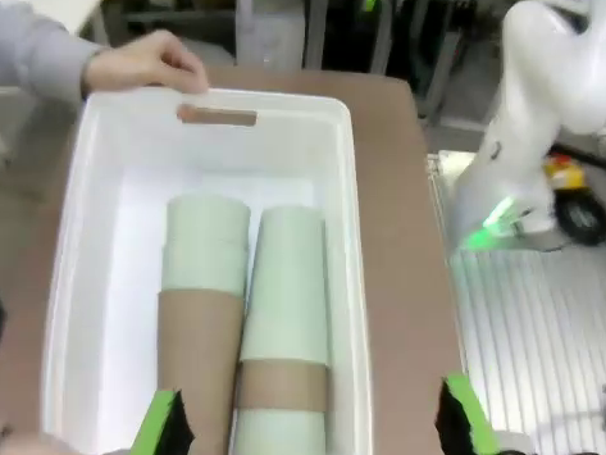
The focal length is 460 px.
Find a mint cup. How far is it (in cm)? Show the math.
Pixel: (285, 327)
Endpoints: (253, 282), (325, 286)
Apparent size = √((325 − 253)² + (286 − 282)²) = 72 px
Actual size ≈ 6.8 cm
Depth = focal length × actual size / apparent size = 460 × 6.8 / 72 = 43.4 cm
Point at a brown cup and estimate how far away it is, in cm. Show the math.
Pixel: (200, 321)
Endpoints: (159, 374), (233, 378)
Apparent size = √((233 − 159)² + (378 − 374)²) = 74 px
Actual size ≈ 6.7 cm
Depth = focal length × actual size / apparent size = 460 × 6.7 / 74 = 41.6 cm
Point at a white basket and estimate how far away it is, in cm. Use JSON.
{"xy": [140, 158], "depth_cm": 49.7}
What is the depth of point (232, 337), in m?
0.41
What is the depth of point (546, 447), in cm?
60.6
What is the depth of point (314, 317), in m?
0.42
